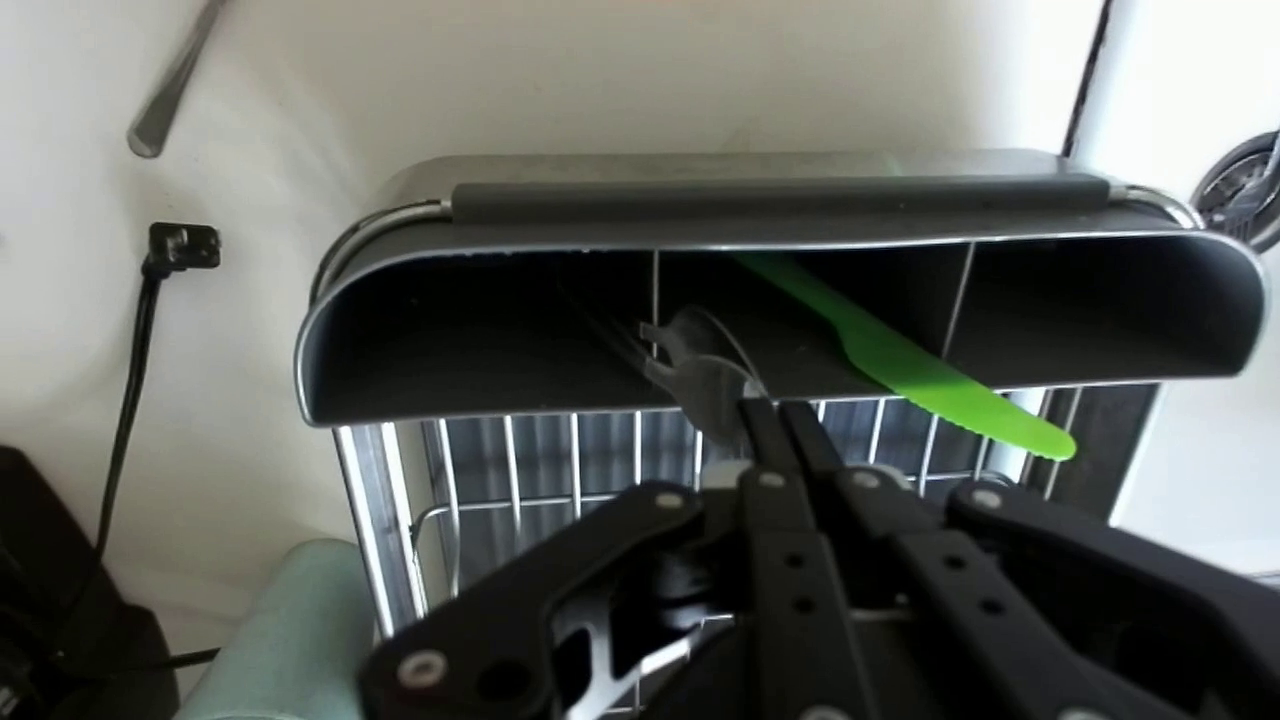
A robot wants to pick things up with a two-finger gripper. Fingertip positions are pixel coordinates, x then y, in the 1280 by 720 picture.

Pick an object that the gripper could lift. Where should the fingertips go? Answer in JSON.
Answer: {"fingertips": [[153, 191], [239, 279]]}

